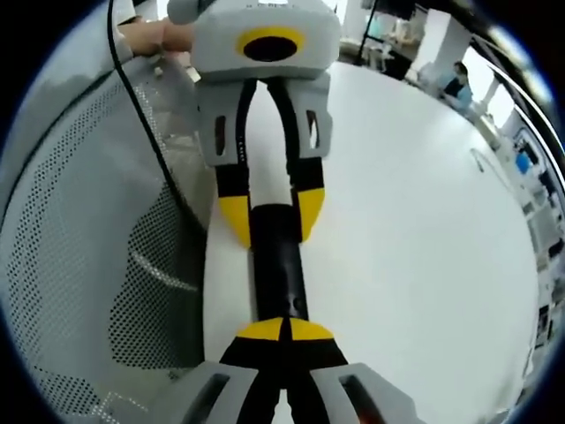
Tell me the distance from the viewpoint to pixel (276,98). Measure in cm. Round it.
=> About 12cm from the camera.
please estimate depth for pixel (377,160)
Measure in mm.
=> 220mm, roughly.
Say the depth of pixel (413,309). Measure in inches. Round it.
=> The depth is 6in.
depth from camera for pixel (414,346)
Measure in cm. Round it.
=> I'd say 12cm.
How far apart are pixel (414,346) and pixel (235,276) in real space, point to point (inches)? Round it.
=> Close to 7in.
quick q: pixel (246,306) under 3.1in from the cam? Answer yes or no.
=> No
